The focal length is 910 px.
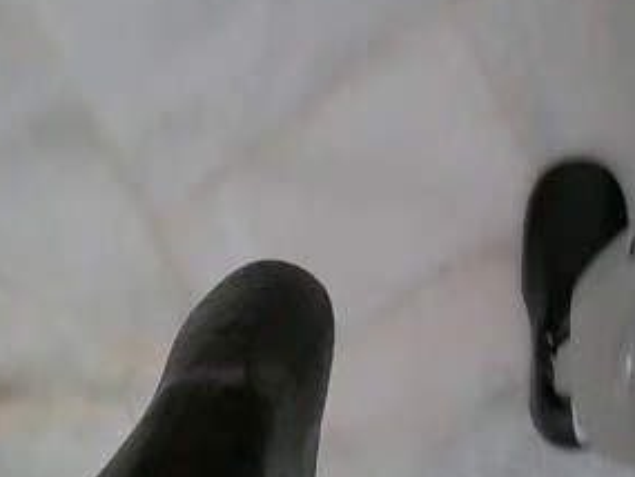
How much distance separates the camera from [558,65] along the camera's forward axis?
59.6 centimetres

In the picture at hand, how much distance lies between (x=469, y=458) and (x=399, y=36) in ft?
0.969

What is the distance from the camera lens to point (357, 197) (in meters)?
0.633

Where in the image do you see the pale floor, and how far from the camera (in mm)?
(128, 23), 663 mm

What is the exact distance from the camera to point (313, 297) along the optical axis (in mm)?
106

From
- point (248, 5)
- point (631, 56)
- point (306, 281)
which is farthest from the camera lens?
point (248, 5)

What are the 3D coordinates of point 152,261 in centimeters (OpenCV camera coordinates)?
(-11.6, 1.7, 67.1)

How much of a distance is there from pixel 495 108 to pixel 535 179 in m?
0.055

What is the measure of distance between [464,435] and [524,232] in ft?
0.489

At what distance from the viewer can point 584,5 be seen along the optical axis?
589 mm

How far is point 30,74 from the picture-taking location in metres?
0.683

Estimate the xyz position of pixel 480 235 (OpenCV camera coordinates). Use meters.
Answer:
(0.111, -0.002, 0.614)

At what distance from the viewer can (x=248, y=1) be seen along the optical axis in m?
0.642

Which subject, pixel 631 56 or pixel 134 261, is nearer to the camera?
pixel 631 56

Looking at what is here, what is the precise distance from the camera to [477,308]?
61.8 centimetres

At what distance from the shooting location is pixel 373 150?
628 millimetres

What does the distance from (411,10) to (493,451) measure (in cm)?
30.9
